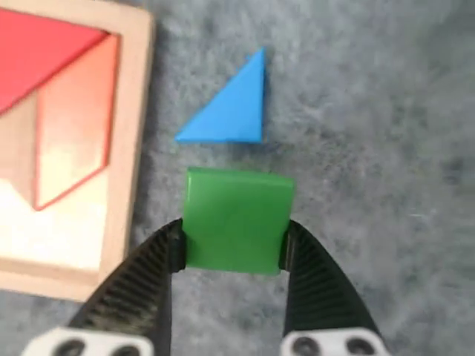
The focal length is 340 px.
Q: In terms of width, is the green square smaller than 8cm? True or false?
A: true
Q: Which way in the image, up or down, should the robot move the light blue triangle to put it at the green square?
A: down
